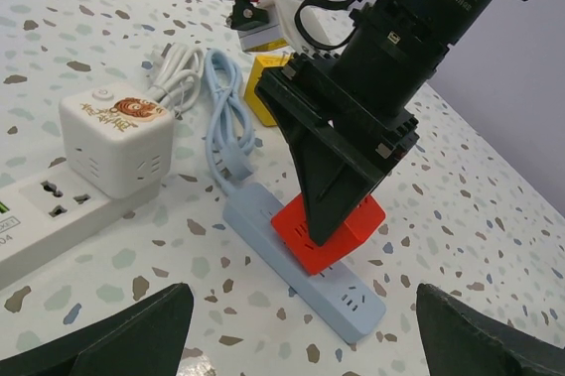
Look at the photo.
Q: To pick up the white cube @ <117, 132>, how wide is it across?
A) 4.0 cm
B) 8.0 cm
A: B)
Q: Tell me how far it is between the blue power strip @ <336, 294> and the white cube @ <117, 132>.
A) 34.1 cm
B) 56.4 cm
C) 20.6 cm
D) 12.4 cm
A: C)
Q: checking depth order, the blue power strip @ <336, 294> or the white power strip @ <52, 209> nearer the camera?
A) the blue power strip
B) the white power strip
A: B)
